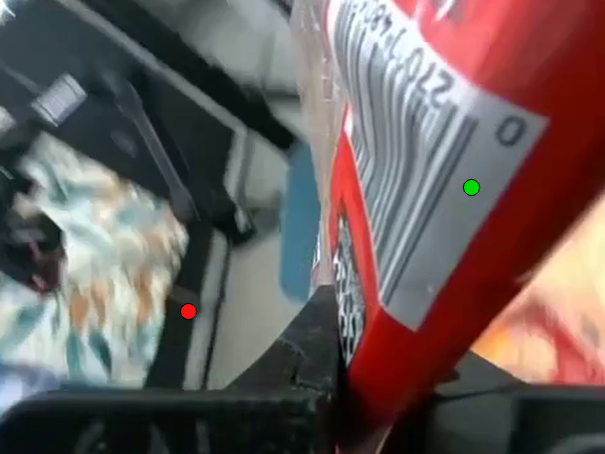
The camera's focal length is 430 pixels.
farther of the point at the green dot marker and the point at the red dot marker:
The point at the red dot marker
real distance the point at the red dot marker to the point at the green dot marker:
2.6m
